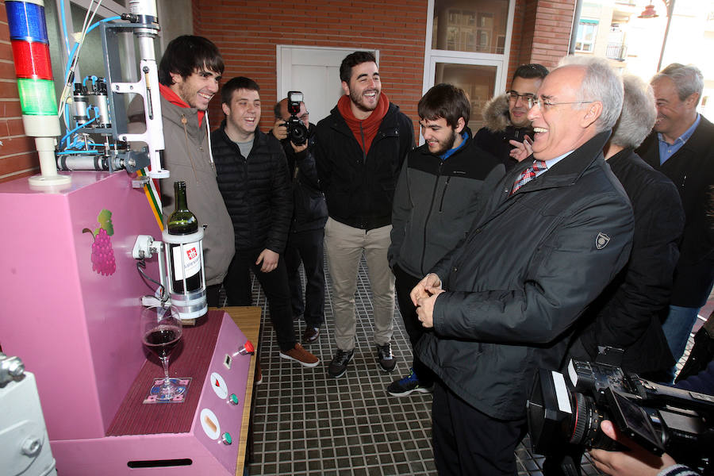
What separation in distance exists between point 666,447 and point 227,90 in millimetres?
2202

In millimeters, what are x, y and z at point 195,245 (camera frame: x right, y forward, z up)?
(-434, 1073, -20)

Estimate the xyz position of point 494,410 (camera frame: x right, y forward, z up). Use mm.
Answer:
(410, 1188, -514)

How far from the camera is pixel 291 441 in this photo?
198cm

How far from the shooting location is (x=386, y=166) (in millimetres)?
2287

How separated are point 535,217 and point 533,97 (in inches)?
55.8

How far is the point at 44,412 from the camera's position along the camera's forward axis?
35.4 inches

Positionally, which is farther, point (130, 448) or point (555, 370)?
point (555, 370)

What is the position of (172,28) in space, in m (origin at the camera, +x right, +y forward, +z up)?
(-1.85, 4.00, 2.09)

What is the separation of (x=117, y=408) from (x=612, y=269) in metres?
1.31

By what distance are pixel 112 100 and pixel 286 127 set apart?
54.8 inches

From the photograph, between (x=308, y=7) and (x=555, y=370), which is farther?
(x=308, y=7)

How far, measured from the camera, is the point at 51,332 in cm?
84

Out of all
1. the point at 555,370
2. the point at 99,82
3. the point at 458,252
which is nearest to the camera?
the point at 99,82

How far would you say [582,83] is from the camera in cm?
111

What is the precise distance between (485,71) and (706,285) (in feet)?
15.2

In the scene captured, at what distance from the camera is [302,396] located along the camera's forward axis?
2301 mm

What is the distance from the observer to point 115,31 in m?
1.01

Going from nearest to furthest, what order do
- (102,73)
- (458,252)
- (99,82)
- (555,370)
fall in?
(99,82) < (555,370) < (458,252) < (102,73)

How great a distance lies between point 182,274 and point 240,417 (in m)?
0.45

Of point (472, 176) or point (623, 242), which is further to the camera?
point (472, 176)

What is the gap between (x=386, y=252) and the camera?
2.38 meters

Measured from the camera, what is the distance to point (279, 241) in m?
2.13
